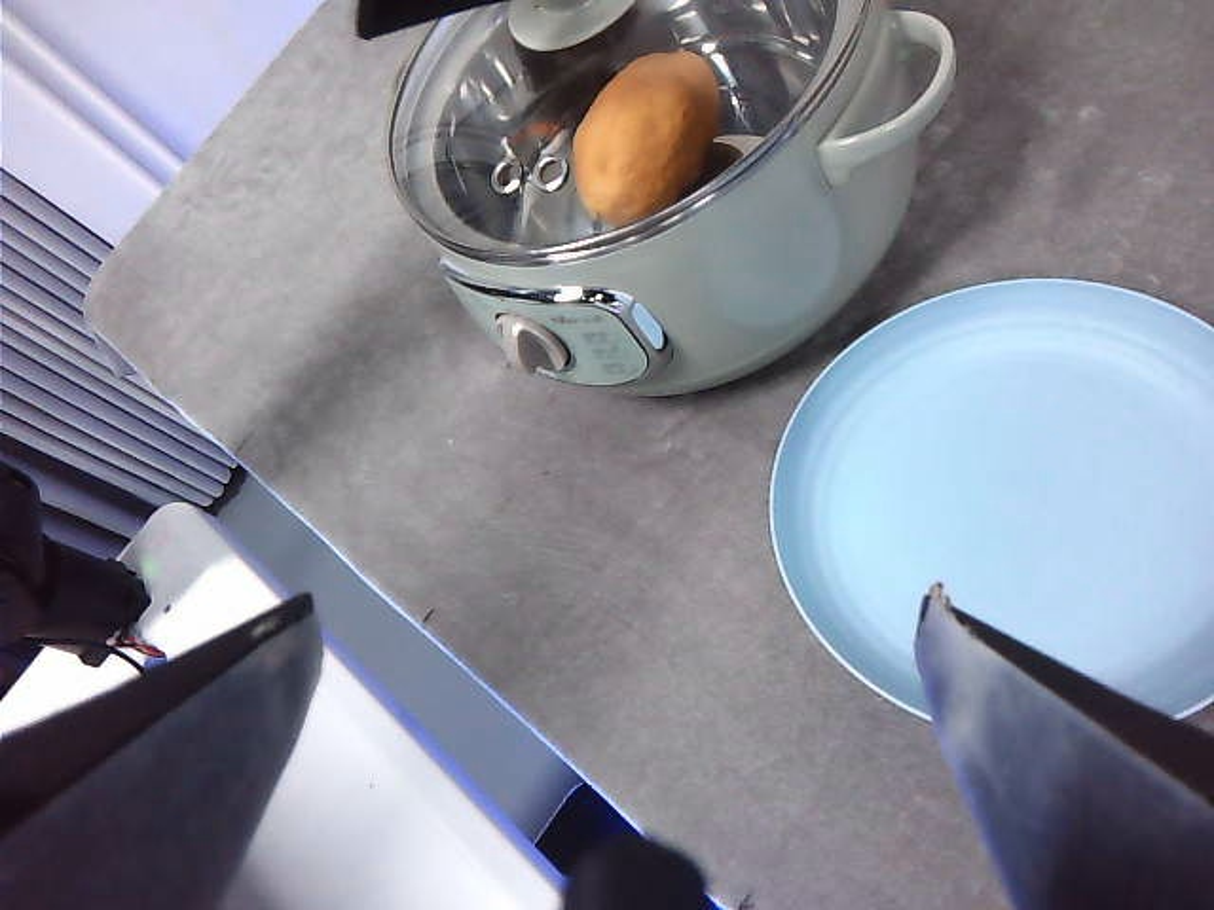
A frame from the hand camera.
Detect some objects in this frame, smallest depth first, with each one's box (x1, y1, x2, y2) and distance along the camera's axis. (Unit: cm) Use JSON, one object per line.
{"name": "light blue plate", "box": [770, 281, 1214, 717], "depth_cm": 36.8}
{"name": "glass pot lid", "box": [389, 0, 869, 264], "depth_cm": 46.3}

